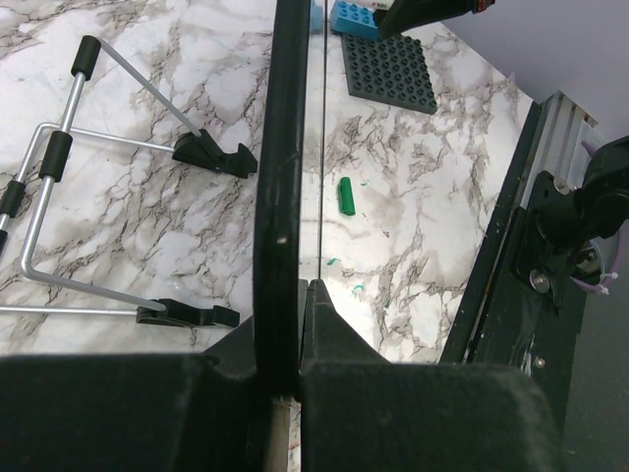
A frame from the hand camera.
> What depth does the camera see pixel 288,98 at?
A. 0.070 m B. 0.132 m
A
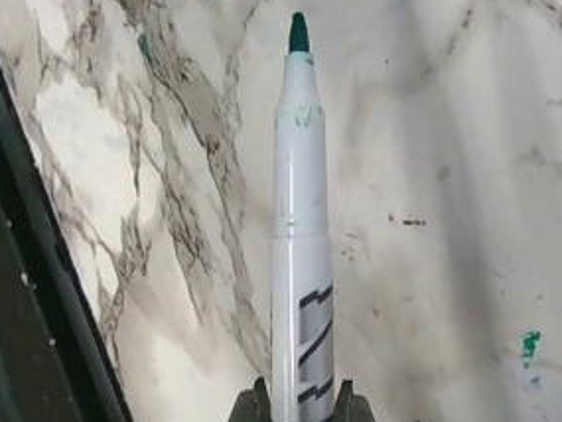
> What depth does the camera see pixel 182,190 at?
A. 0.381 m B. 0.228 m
B
